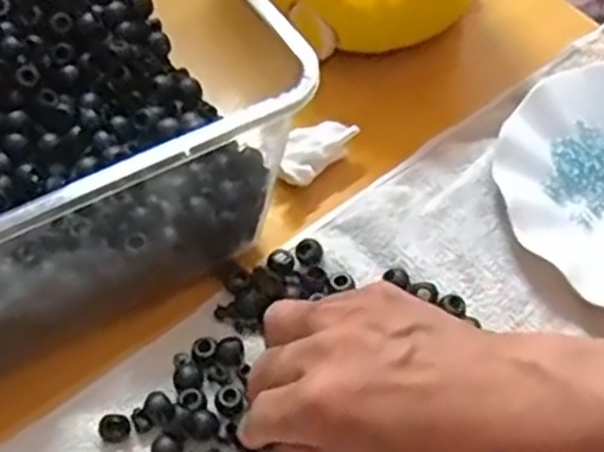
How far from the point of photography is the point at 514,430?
313 millimetres

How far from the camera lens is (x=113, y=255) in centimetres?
41.5

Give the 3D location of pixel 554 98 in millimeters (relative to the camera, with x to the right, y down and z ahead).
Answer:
(155, -78, 500)

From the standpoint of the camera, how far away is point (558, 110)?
0.498m

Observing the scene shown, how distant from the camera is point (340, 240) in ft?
1.536

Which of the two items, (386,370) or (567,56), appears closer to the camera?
(386,370)

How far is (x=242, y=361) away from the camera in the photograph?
16.24 inches

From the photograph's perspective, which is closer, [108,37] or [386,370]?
[386,370]

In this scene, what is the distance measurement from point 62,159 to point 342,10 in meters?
0.198

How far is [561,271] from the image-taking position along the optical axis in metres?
0.442

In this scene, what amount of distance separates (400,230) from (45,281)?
0.663ft

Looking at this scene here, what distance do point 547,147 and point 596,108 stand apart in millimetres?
49

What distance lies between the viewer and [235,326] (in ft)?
1.404

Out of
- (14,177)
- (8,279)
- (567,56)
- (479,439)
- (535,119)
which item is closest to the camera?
(479,439)

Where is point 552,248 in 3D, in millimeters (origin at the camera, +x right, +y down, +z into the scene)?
(140, 13, 449)

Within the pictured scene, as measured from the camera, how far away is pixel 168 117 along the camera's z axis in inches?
17.39

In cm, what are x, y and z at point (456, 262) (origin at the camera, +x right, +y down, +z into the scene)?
(8.7, 2.1, 45.6)

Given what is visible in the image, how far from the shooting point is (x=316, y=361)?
12.76 inches

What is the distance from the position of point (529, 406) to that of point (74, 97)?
30.7cm

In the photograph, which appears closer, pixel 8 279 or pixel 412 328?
pixel 412 328

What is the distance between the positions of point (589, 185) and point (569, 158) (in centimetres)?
2.0

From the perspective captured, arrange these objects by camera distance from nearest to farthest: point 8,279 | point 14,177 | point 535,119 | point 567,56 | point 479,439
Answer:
point 479,439, point 8,279, point 14,177, point 535,119, point 567,56

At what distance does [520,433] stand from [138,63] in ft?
0.984
